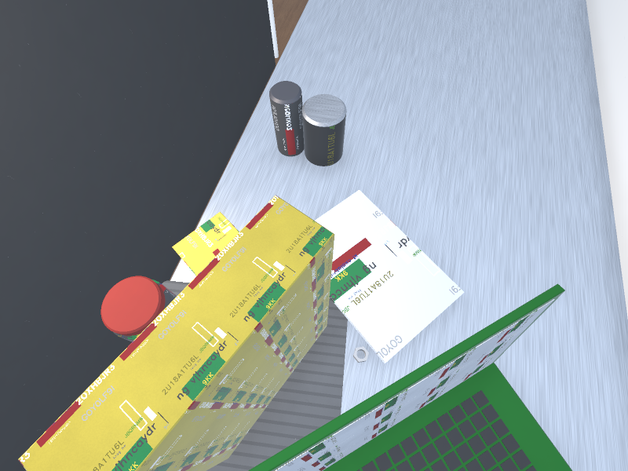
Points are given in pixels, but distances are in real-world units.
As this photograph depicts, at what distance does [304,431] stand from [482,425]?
0.230 metres

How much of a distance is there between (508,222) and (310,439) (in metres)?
0.500

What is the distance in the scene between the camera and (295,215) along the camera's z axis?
245 mm

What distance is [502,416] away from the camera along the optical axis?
44.1cm

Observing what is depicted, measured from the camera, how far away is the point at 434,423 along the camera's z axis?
43.8cm

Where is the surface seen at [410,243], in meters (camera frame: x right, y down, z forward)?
(0.159, 0.014, 0.557)

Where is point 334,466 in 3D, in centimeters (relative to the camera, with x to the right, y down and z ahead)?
(2.6, 28.5, 41.9)

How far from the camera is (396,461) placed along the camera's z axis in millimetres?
420

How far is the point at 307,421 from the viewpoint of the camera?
1.483ft

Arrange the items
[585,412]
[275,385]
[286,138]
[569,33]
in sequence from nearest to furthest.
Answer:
1. [275,385]
2. [585,412]
3. [286,138]
4. [569,33]

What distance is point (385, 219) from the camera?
0.578 meters

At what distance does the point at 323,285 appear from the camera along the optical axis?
1.018 ft

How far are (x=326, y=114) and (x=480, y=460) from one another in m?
0.527

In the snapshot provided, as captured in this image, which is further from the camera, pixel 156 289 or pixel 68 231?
pixel 68 231

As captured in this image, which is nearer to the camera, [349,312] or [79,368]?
[349,312]

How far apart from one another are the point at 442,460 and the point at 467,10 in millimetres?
980

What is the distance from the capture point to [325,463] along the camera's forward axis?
37.2 cm
